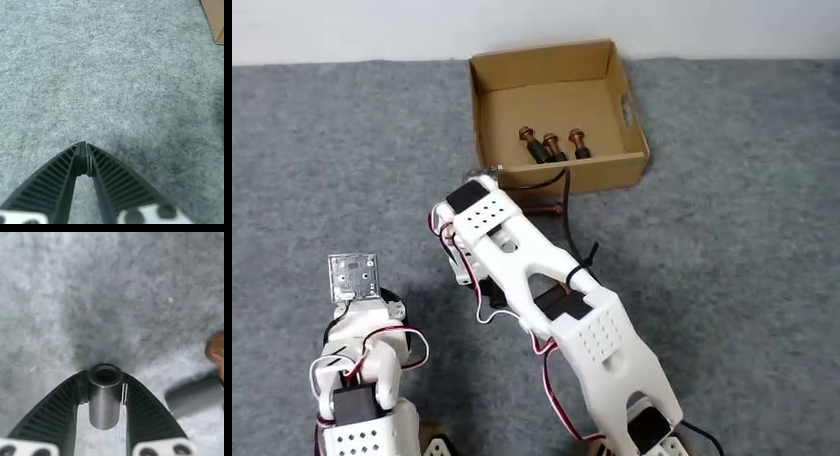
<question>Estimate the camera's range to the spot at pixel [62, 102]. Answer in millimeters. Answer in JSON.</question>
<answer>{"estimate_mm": 192}</answer>
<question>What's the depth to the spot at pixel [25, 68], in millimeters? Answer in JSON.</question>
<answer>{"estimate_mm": 209}</answer>
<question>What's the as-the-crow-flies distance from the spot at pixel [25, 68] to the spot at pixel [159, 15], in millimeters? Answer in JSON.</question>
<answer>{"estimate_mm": 158}</answer>
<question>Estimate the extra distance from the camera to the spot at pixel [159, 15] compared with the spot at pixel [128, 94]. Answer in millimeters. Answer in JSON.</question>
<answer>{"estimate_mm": 45}</answer>
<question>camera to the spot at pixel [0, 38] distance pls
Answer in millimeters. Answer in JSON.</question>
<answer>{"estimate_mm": 228}</answer>
